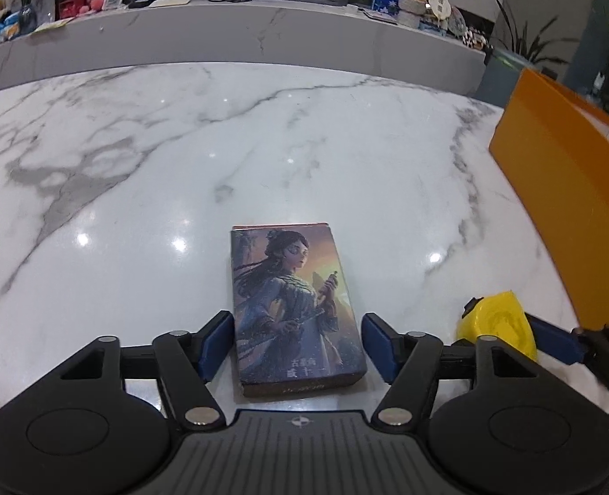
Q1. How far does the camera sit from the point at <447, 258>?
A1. Its depth is about 21 cm.

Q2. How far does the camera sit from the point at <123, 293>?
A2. Its depth is about 16 cm.

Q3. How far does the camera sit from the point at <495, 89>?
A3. Its depth is about 114 cm.

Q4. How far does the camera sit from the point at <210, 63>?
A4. Its depth is about 37 cm.

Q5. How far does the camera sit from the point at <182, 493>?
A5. Its depth is about 4 cm.

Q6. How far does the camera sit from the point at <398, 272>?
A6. Its depth is about 20 cm.

